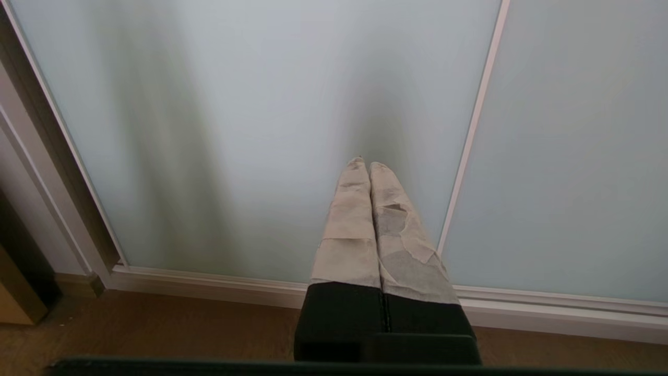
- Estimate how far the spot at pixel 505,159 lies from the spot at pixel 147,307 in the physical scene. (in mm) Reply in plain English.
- 994 millimetres or so.
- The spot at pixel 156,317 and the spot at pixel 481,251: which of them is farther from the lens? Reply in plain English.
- The spot at pixel 156,317 is farther.
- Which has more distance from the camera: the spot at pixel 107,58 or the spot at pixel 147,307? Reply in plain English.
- The spot at pixel 147,307, I'd say.
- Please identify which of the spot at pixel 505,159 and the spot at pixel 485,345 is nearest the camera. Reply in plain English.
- The nearer one is the spot at pixel 505,159.
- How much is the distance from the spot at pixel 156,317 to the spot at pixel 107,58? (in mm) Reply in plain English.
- The distance is about 677 millimetres.
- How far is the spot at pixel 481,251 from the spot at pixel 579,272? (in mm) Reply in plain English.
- It's about 245 millimetres.
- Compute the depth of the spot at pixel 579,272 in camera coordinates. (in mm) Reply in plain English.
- Maybe 793 millimetres.
